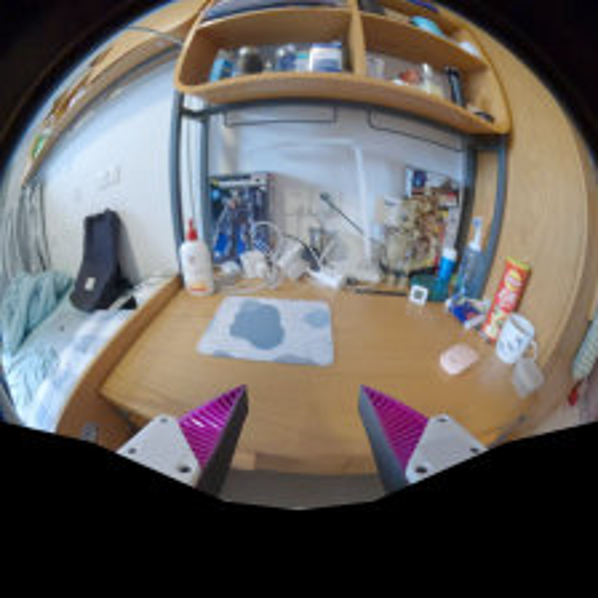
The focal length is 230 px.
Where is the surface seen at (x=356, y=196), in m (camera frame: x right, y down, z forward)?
(0.181, -0.326, 0.681)

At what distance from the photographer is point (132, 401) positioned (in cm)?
29.5

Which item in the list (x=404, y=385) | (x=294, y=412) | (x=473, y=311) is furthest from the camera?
(x=473, y=311)

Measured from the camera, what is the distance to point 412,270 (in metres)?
0.70

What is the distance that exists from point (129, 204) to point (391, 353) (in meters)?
1.09

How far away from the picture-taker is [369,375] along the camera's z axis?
0.38 m

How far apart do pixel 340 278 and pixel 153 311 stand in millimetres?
497

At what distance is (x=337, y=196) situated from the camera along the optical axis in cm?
68.9

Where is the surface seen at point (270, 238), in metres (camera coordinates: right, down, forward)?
(-0.091, -0.188, 0.721)

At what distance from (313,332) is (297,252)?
256 mm

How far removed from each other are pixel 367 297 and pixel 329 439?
0.41 meters

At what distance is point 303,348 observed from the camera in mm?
436

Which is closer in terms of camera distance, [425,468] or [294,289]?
[425,468]

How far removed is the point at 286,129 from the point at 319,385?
714mm

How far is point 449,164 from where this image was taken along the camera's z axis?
1.877ft

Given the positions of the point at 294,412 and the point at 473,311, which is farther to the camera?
the point at 473,311

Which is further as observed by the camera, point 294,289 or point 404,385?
point 294,289

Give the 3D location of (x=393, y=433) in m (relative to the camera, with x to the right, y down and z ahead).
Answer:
(0.045, 0.064, 0.090)

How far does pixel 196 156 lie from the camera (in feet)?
2.08

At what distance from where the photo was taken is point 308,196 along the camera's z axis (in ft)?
2.28

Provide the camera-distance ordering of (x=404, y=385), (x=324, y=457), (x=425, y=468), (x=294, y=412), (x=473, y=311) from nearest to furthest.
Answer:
(x=425, y=468) → (x=324, y=457) → (x=294, y=412) → (x=404, y=385) → (x=473, y=311)

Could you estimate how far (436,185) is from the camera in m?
0.56

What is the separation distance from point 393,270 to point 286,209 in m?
0.39
